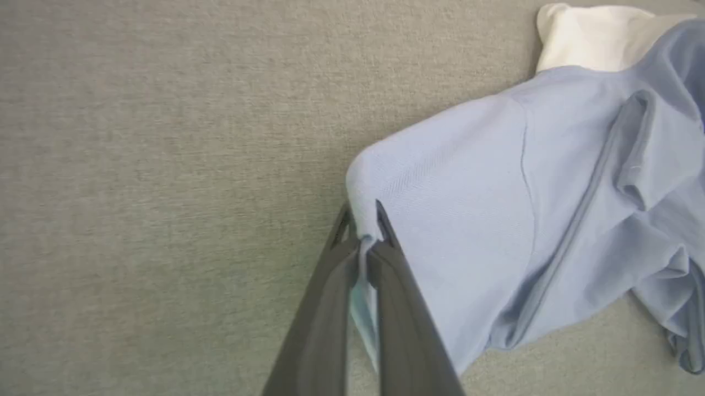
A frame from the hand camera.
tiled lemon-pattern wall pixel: Not found.
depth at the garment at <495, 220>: 0.16 metres.
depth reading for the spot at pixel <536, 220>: 0.17 metres.
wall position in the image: Not in this picture.
